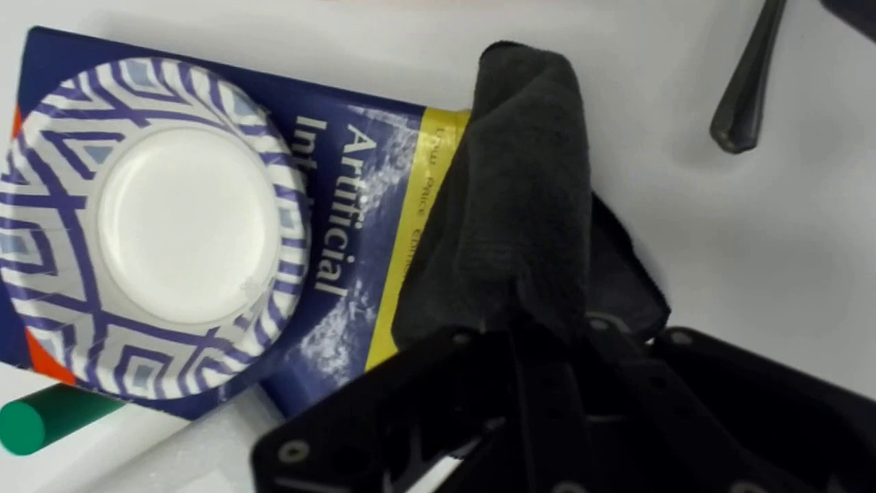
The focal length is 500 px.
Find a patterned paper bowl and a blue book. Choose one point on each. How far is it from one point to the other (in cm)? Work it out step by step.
Patterned paper bowl: at (185, 225), depth: about 25.4 cm
Blue book: at (355, 205), depth: about 24.0 cm
Difference across the image: about 8.9 cm
Depth difference = 25.4 - 24.0 = 1.4 cm
Distance = sqrt(difference across the image^2 + depth difference^2) = sqrt(8.9^2 + 1.4^2) = 9.0 cm
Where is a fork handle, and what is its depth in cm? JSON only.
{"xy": [749, 83], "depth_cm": 24.7}
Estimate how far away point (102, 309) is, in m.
0.249
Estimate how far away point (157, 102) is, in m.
0.226
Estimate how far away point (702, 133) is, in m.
0.254
